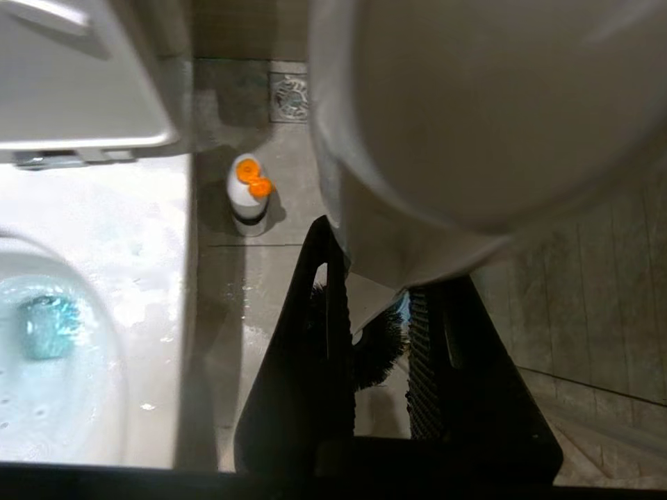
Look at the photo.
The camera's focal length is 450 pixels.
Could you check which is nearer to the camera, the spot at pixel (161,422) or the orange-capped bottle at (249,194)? The spot at pixel (161,422).
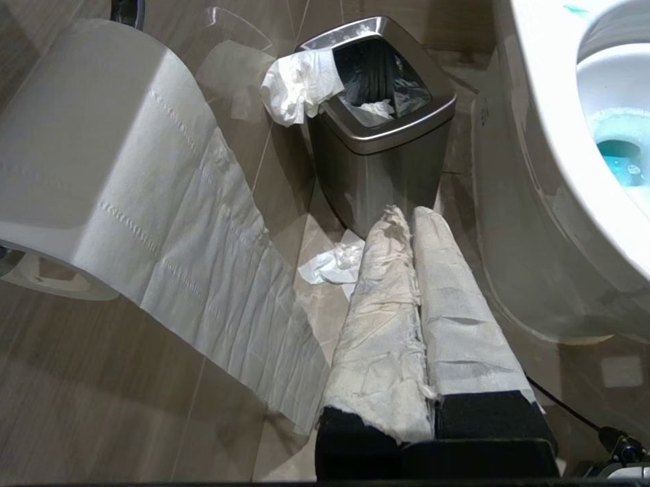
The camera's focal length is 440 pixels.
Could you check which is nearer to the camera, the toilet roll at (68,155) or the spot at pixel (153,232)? The toilet roll at (68,155).
